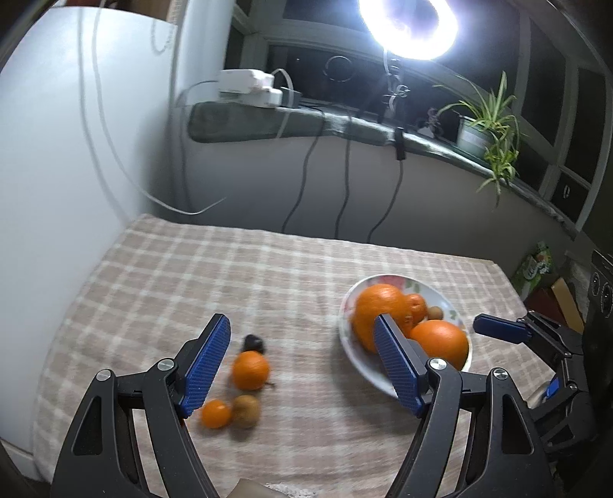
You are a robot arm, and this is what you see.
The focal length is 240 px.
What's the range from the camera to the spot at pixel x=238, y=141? The camera is 42.6 centimeters from the spot at pixel x=238, y=141.
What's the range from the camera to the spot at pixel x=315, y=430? The camera is 16.9 centimeters from the spot at pixel x=315, y=430.
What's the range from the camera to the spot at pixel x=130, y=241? The camera is 31.2 centimeters from the spot at pixel x=130, y=241.
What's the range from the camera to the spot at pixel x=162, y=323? The camera is 22.6 centimeters from the spot at pixel x=162, y=323.
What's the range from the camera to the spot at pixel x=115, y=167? The camera is 27.2 centimeters from the spot at pixel x=115, y=167.
